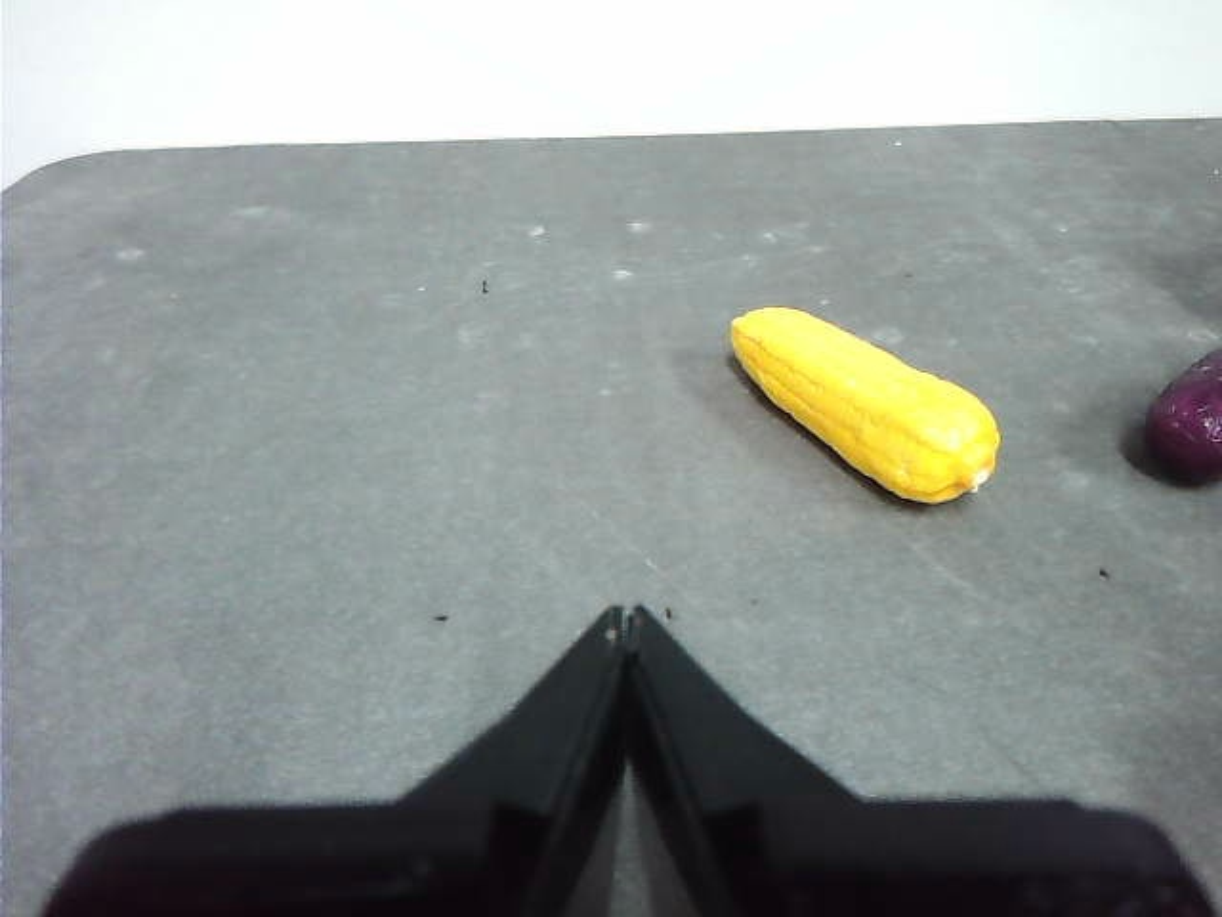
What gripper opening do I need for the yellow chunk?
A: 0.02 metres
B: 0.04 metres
B
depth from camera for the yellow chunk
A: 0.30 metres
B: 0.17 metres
A
